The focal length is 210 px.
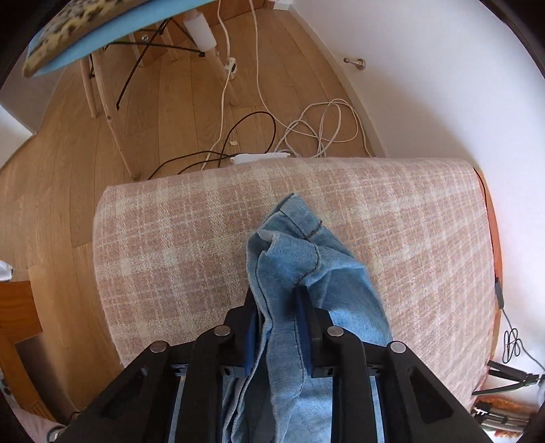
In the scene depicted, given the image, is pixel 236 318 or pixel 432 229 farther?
pixel 432 229

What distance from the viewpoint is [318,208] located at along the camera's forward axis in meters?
0.16

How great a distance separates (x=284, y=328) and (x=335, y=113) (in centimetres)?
70.4

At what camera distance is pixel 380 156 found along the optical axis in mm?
602

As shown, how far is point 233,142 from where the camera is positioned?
20.36 inches

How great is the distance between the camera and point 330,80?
0.62 metres

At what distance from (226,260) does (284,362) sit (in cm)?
8.0

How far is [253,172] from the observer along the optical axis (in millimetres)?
167

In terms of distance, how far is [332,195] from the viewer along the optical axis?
0.550 ft

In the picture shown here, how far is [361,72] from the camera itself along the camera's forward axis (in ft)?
1.72

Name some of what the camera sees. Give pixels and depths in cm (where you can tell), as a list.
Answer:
- blue ironing board (113, 35)
- cloth (177, 245): 14.3 cm

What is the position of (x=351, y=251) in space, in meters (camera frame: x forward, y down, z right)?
(0.156, 0.012, 0.059)

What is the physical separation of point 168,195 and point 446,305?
30.0 centimetres

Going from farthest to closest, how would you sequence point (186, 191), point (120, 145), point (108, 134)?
point (108, 134) → point (120, 145) → point (186, 191)

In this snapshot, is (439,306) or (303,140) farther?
(303,140)

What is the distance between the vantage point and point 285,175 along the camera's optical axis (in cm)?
16.8

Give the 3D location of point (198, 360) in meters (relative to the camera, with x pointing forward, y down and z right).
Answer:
(0.057, 0.041, -0.025)

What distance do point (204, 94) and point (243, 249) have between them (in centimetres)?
59.8
